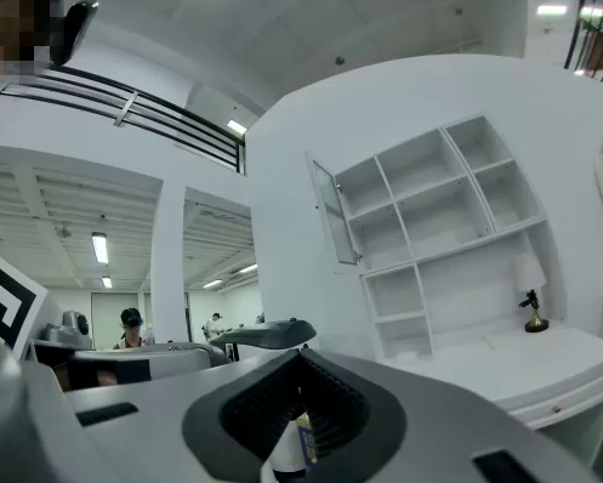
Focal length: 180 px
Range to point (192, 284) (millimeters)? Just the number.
4918
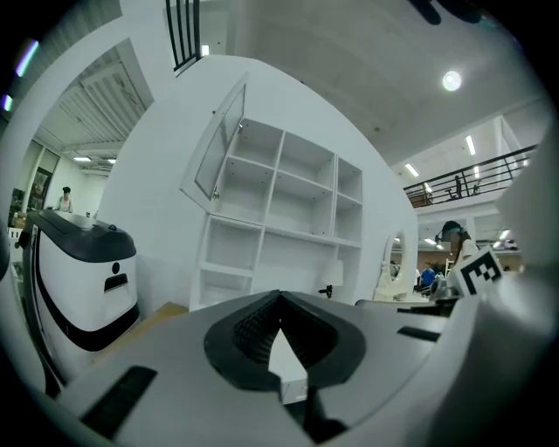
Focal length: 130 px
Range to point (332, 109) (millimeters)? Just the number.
1353
